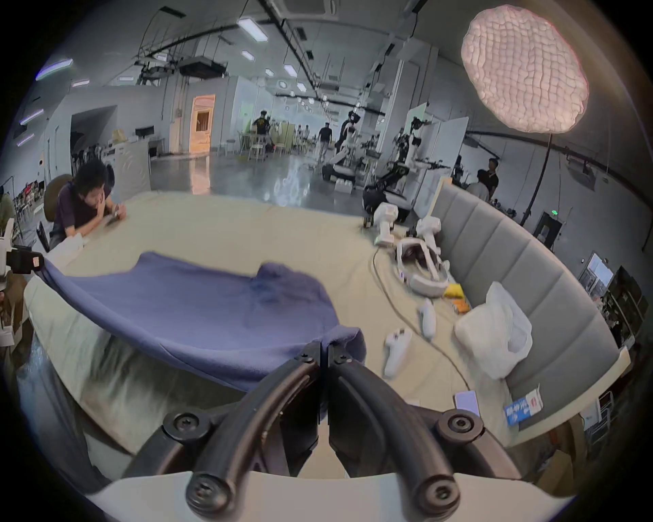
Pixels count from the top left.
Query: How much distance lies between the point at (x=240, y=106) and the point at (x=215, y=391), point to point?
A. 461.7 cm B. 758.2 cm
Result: B
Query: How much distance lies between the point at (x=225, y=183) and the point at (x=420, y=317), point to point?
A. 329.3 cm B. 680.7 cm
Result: A
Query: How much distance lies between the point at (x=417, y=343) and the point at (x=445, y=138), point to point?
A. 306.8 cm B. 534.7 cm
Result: A
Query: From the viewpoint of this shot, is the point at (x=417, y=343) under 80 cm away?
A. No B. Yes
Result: B
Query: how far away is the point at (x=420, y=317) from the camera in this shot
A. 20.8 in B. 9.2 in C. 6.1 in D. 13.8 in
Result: A
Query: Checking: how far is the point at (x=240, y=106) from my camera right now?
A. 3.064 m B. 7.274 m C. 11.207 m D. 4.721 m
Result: D
